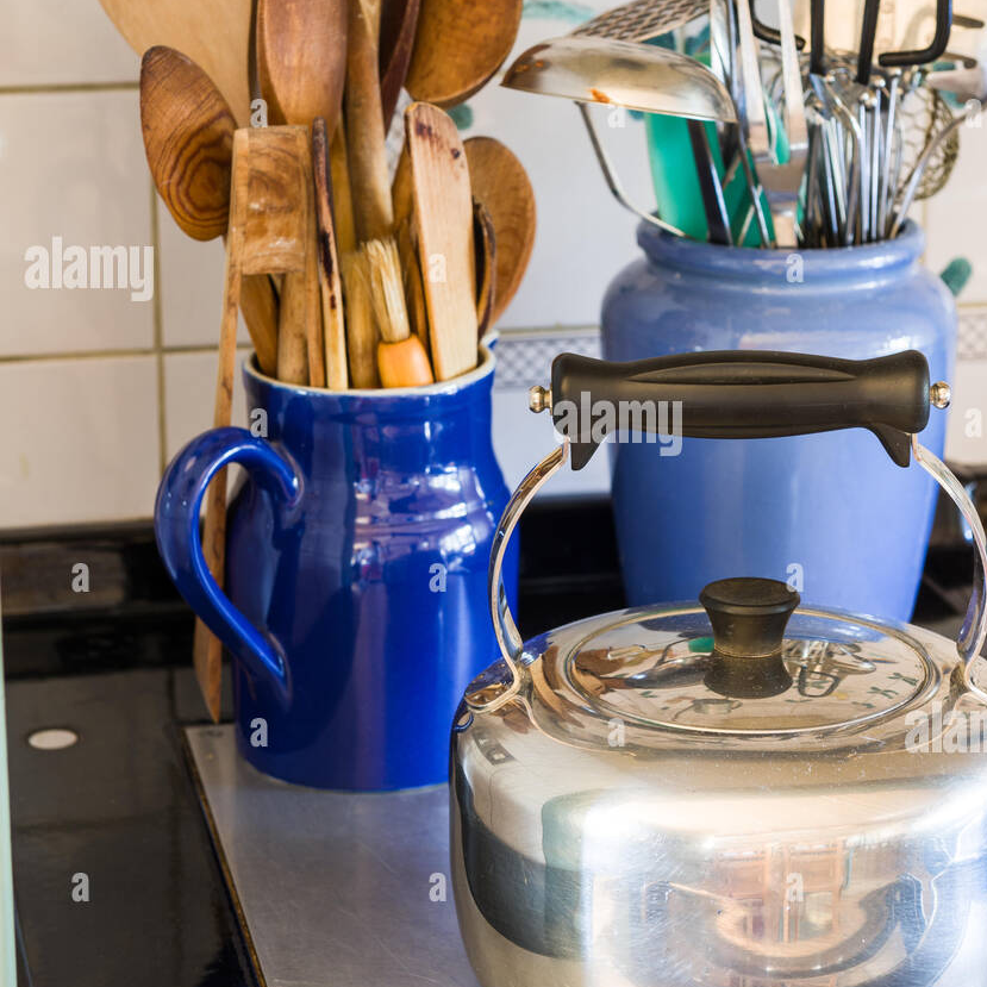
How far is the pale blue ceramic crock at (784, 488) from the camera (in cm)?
83.7
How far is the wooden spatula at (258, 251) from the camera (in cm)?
76.9
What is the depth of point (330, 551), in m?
0.80
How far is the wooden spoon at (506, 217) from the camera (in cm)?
86.9
